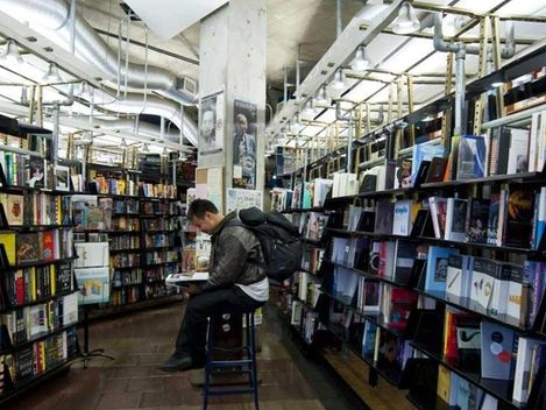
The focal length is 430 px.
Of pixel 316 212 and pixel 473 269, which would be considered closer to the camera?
pixel 473 269

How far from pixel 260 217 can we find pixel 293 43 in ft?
12.8

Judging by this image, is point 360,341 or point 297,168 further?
point 297,168

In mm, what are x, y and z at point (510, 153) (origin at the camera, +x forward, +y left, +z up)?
(2070, -1142, 248)

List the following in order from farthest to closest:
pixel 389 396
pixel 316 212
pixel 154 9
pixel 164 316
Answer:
pixel 164 316, pixel 316 212, pixel 154 9, pixel 389 396

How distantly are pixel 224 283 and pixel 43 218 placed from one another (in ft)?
6.32

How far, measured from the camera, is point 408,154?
3382 millimetres

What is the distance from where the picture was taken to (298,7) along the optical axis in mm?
5391

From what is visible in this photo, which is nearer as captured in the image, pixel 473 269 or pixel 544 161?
pixel 544 161

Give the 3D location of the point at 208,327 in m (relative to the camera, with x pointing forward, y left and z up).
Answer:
(3.48, 0.51, -0.99)

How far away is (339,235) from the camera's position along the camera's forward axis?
4604 millimetres

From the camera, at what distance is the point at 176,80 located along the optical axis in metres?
7.47

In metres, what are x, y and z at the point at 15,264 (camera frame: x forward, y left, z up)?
(3.57, 2.09, -0.49)

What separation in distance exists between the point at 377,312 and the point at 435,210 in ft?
4.05

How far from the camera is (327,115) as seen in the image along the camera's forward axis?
29.0 feet

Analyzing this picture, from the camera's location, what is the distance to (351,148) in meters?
4.53

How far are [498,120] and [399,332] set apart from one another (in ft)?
5.10

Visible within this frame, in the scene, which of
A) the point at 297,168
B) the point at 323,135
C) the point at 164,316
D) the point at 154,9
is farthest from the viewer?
the point at 323,135

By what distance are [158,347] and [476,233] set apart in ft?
13.2

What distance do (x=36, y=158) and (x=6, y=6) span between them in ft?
4.58

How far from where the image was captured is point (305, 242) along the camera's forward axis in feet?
18.4

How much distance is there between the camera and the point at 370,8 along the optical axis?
3803 millimetres

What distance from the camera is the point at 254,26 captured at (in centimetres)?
486
